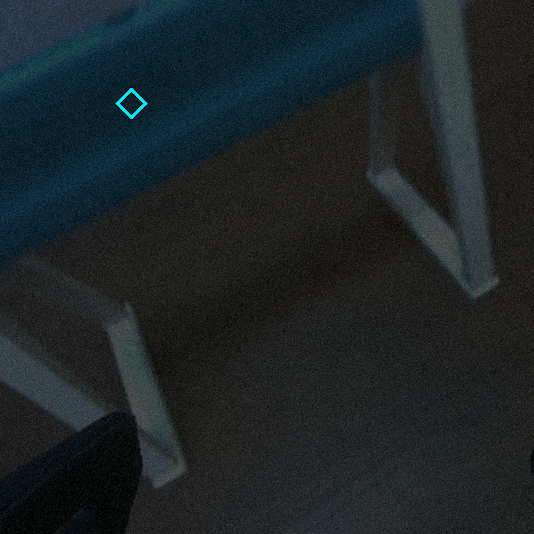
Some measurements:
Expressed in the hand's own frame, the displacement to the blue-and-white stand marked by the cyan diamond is 0.089 m left, 0.039 m up and 0.138 m forward.
